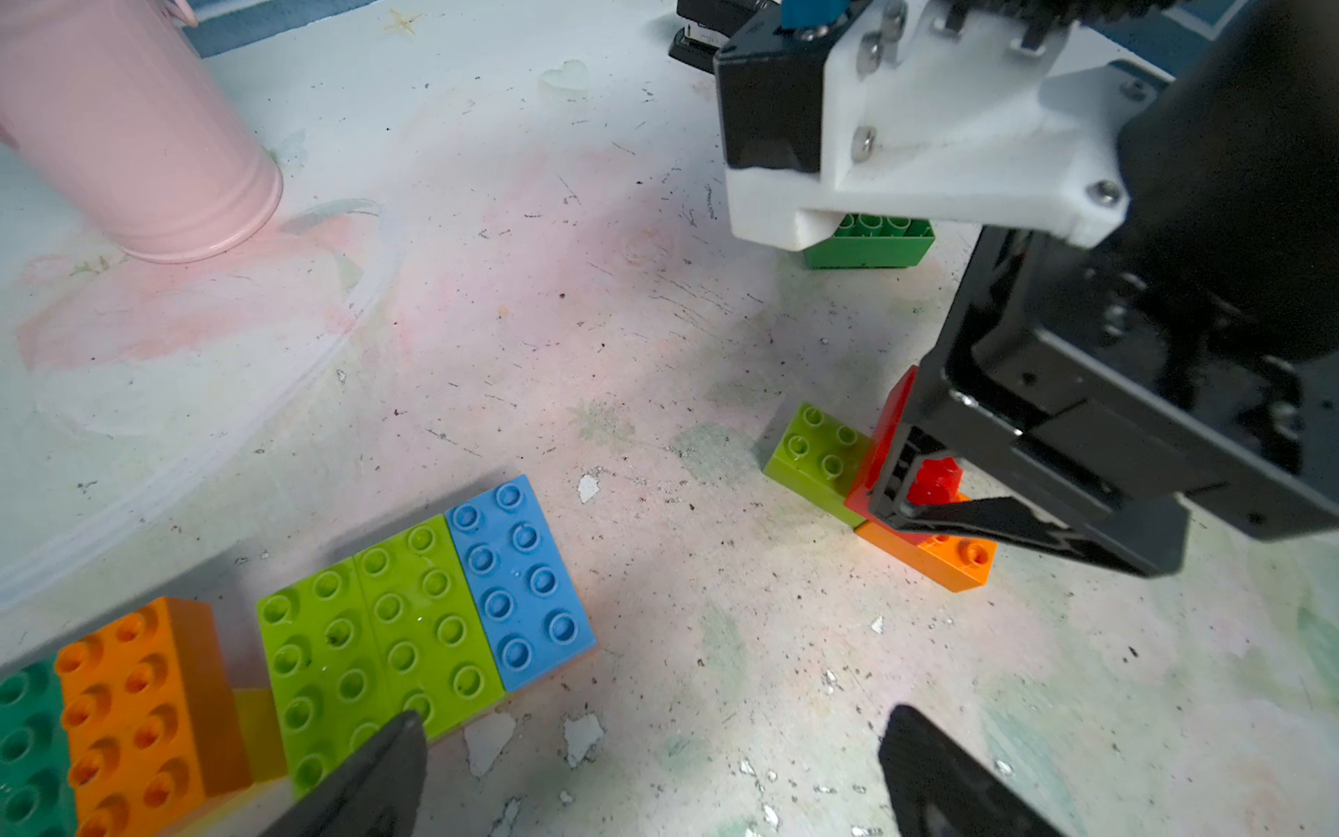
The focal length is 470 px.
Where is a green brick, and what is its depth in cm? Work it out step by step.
Location: (820, 451)
Endpoints: (810, 501), (851, 429)
Span in pixels = √((851 - 810)² + (501 - 429)²) = 83 px
Real span ≈ 3.5 cm
Depth = focal length · real span / span in pixels = 470 · 3.5 / 83 = 19.8 cm
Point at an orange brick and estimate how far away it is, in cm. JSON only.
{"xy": [150, 725], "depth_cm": 14.1}
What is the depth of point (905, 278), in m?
0.269
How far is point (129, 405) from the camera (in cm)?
22.4
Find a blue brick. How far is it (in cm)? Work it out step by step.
Location: (537, 626)
Endpoints: (479, 495), (553, 670)
Span in pixels = √((553 - 479)² + (670 - 495)²) = 190 px
Real span ≈ 6.3 cm
Depth = focal length · real span / span in pixels = 470 · 6.3 / 190 = 15.6 cm
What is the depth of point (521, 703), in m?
0.182
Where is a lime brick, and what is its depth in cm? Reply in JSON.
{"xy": [332, 699], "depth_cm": 14.6}
